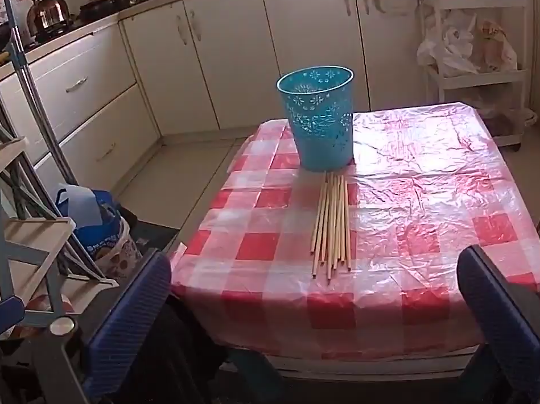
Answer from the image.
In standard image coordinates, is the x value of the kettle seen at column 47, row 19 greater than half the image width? no
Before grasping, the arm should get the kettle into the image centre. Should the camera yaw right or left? left
